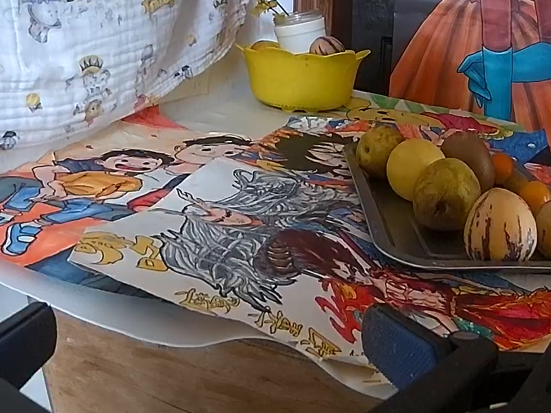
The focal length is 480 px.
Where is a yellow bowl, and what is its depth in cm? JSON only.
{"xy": [289, 81], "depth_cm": 70.2}
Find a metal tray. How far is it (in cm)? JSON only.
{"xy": [447, 248], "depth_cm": 31.0}
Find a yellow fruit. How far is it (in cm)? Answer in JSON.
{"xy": [411, 154], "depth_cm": 37.9}
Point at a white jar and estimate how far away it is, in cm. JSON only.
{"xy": [296, 32], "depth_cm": 69.5}
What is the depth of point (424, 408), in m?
0.067
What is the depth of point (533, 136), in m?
0.529
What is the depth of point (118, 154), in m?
0.507
